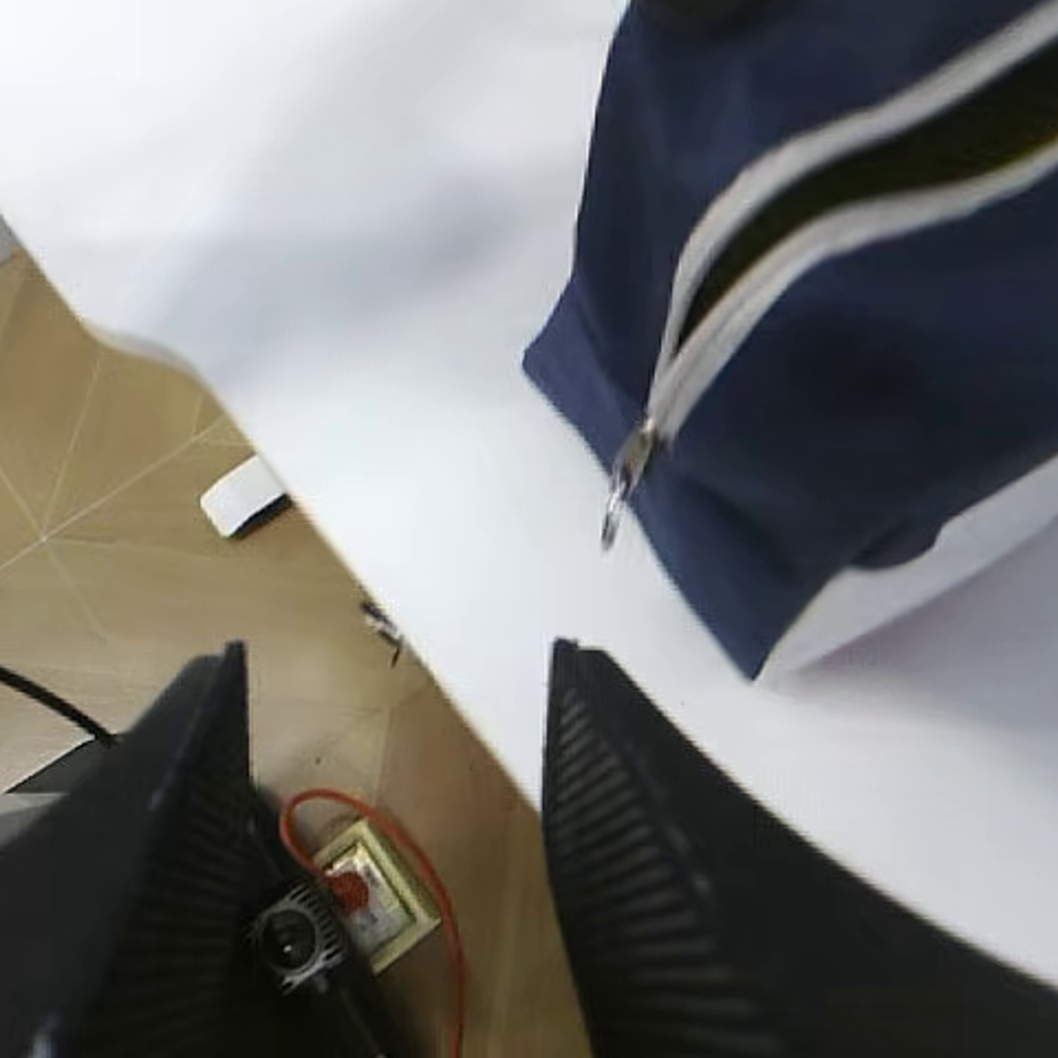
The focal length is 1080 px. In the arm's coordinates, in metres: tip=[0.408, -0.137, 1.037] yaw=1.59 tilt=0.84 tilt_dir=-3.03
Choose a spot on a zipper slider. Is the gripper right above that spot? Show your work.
Zipper slider: at (635, 450)
Going straight down, the gripper lands at: (476, 930)
Offset right in the image ~ 0.054 m
Offset up in the image ~ 0.099 m
Image right, in the arm's axes = (cos(yaw), sin(yaw)) = (cos(1.59), sin(1.59)) = (-0.019, 1.000)
Image up, in the arm's axes = (-sin(yaw), cos(yaw)) = (-1.000, -0.019)
Move = offset right * image right + offset up * image up = 0.054 * (-0.019, 1.000) + 0.099 * (-1.000, -0.019) = (-0.100, 0.052) m
Target = tip + move = (0.408, -0.137) + (-0.100, 0.052) = (0.308, -0.085) m
Length of the move = sqrt((-0.100)**2 + 0.052**2) = 0.113 m
Lined up (within 0.02 m)? 0.113 >= 0.02, so no
